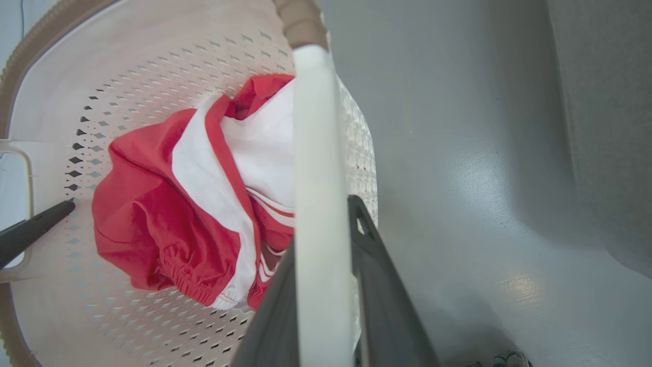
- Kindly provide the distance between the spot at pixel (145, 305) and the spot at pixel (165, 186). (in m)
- about 0.10 m
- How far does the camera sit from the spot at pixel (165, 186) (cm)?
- about 19 cm
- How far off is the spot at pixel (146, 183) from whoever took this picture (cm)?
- about 19 cm
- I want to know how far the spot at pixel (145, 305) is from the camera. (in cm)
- about 20 cm
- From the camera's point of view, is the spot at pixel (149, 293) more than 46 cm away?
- no
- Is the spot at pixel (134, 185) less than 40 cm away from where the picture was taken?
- yes
